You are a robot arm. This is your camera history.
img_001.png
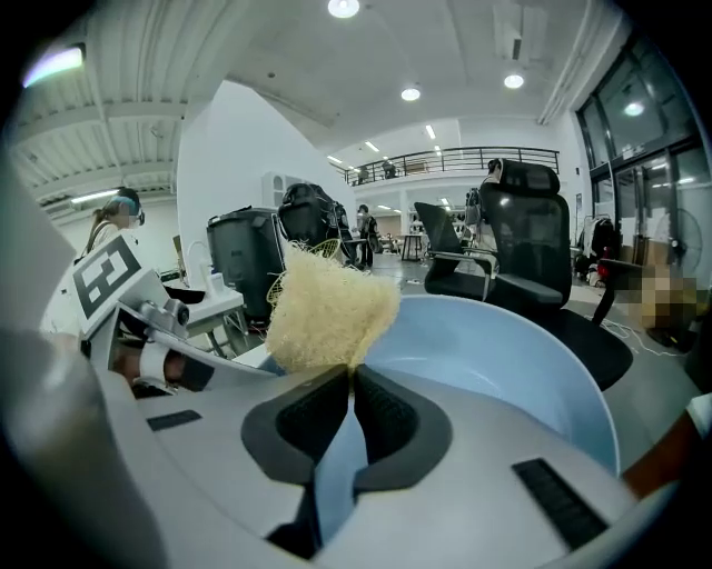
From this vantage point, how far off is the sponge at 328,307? about 0.3 ft
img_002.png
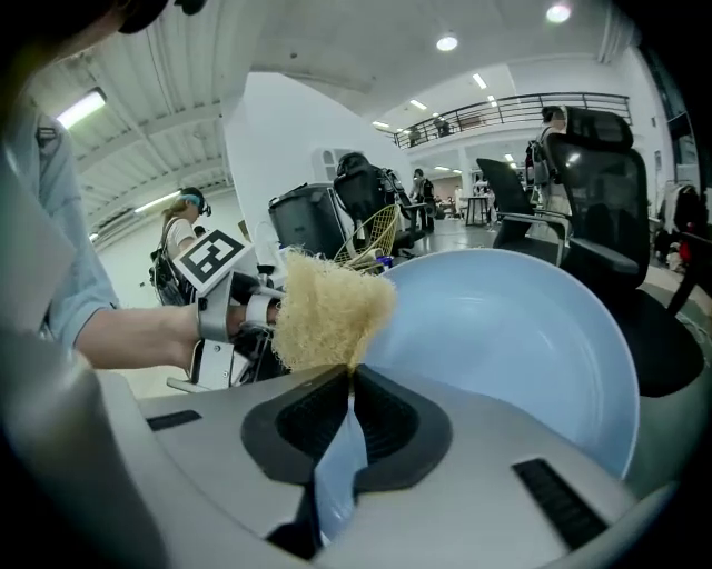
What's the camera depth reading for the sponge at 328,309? about 0.3 ft
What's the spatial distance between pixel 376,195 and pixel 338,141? about 7.9 ft
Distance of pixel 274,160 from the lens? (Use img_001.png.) about 7.7 ft
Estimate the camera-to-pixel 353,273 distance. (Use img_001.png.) about 0.4 ft
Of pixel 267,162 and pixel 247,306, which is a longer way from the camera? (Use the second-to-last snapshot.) pixel 267,162
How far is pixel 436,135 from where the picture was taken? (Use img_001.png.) about 12.8 ft
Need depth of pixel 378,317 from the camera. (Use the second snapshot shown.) about 0.3 ft
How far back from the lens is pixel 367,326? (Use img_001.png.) about 0.3 ft
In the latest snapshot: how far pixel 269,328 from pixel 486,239 about 10.8 ft
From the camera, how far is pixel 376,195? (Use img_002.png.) about 3.5 ft
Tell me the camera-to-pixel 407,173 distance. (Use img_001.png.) about 16.2 ft
